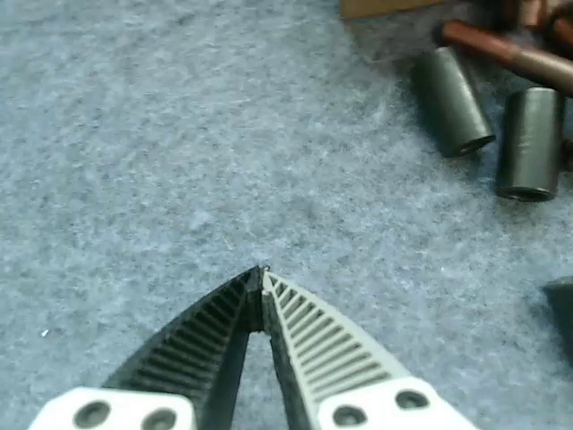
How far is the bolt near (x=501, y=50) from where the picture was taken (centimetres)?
Around 13.9 centimetres.
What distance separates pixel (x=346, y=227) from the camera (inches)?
Around 5.9 inches.
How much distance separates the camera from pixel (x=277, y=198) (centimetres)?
Around 15.5 centimetres.
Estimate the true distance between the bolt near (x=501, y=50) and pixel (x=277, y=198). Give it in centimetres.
Around 9.3 centimetres.
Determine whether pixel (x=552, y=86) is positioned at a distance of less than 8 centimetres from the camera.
No.
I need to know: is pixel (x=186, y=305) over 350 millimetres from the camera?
No.
